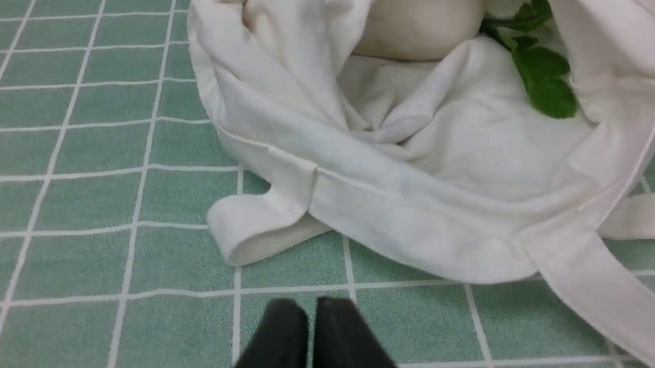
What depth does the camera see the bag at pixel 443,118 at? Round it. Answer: It's about 35 cm away.
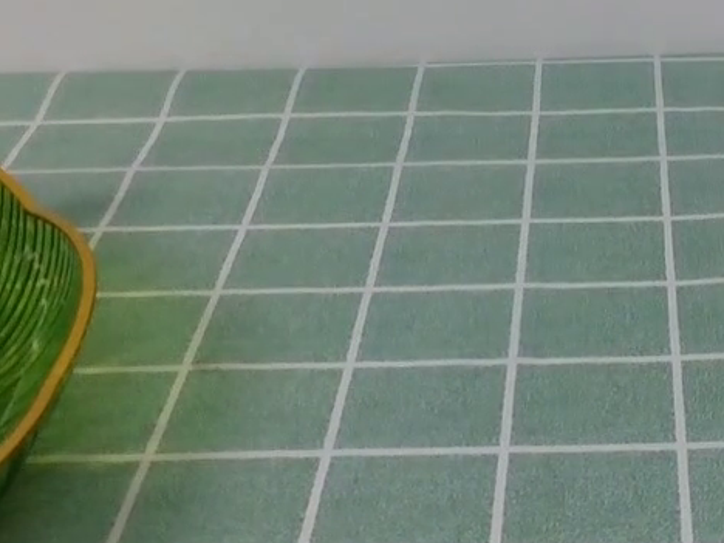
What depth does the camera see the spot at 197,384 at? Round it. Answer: It's about 46 cm away.
